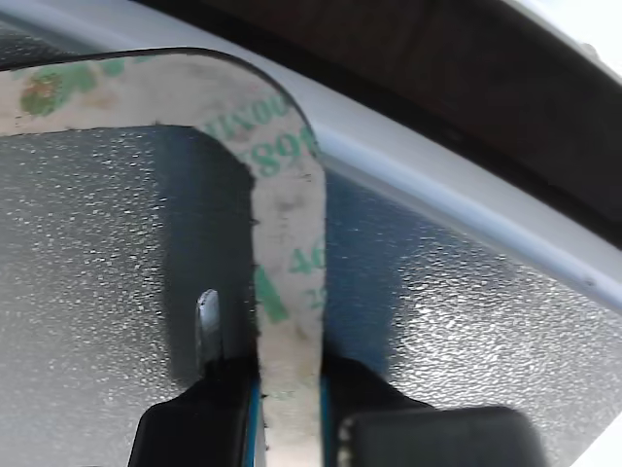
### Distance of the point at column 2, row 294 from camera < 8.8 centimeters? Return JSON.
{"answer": false}

